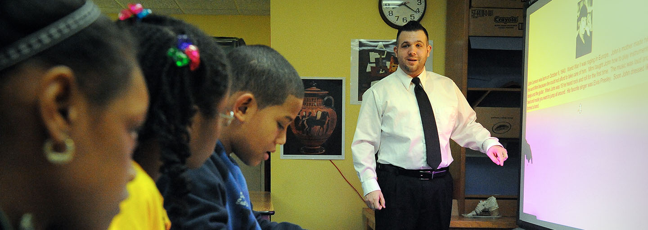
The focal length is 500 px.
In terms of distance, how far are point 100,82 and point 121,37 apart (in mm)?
53

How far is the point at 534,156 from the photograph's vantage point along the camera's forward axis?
212cm

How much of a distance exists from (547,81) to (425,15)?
1.50m

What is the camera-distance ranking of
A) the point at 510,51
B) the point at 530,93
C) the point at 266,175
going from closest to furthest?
the point at 530,93, the point at 510,51, the point at 266,175

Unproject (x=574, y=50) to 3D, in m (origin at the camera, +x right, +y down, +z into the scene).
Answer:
(0.90, -0.23, 1.78)

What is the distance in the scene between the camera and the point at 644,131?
1362 mm

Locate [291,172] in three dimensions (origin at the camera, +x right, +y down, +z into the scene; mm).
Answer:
(-224, 394, 3412)

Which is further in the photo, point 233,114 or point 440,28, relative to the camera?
point 440,28

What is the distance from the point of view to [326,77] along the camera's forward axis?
341 centimetres

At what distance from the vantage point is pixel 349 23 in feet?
11.2

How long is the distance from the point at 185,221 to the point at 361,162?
162 centimetres

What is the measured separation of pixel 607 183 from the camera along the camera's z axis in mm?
1538

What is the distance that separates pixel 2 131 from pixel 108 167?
0.08 meters

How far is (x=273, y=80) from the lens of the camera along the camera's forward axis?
1190 millimetres

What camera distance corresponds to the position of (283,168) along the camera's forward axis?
134 inches

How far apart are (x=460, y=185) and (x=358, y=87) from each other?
93 centimetres

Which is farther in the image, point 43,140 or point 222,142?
point 222,142

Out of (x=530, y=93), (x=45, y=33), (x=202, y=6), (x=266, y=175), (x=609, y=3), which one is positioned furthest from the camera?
(x=202, y=6)

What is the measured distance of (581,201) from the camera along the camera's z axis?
1.70 metres

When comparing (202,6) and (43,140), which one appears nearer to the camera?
(43,140)

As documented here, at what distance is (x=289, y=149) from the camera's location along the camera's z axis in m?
3.41

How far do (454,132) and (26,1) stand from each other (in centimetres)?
247

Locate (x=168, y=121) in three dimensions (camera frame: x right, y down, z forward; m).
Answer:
(-0.20, 0.01, 0.64)
